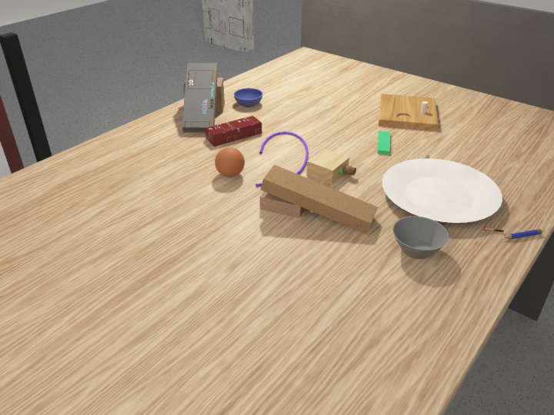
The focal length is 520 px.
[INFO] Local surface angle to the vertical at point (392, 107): 90 deg
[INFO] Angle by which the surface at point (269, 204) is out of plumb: 0 deg
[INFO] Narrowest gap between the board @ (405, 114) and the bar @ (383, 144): 4.7 centimetres
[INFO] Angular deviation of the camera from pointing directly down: 54 deg
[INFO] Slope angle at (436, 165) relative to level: 21 deg
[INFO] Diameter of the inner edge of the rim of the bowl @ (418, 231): 9.6 centimetres
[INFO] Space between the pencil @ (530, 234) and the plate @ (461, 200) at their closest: 4.9 centimetres
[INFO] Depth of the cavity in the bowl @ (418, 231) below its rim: 3.8 centimetres
